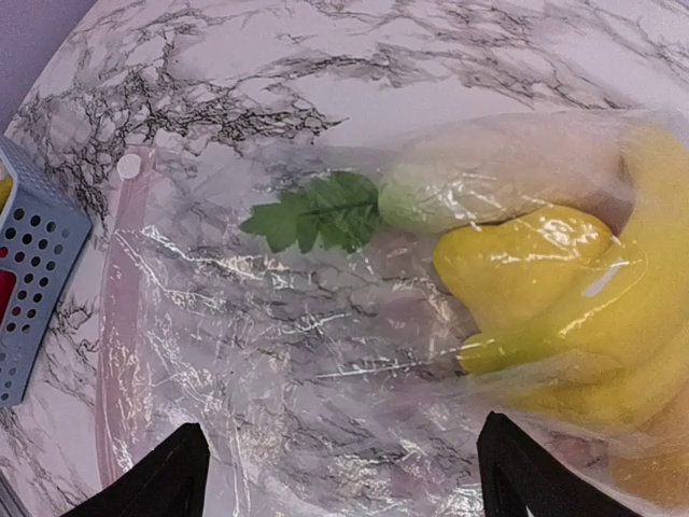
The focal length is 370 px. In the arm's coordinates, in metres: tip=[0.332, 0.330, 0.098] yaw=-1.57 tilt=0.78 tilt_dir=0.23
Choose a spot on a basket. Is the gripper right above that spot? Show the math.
Basket: pixel (44, 228)
Going straight down, the gripper lands at: (380, 407)
Offset right in the image ≈ -0.227 m
Offset up in the image ≈ 0.103 m
Image right, in the arm's axes = (cos(yaw), sin(yaw)) = (cos(-1.57), sin(-1.57)) = (0.001, -1.000)
Image up, in the arm's axes = (-sin(yaw), cos(yaw)) = (1.000, 0.001)
Move = offset right × image right + offset up × image up = -0.227 × (0.001, -1.000) + 0.103 × (1.000, 0.001) = (0.103, 0.227) m
Goal = tip + move = (0.332, 0.330) + (0.103, 0.227) = (0.435, 0.557) m
Length of the move = √(0.103² + 0.227²) = 0.249 m
Lined up (within 0.02 m)? 0.249 ≥ 0.02, so no
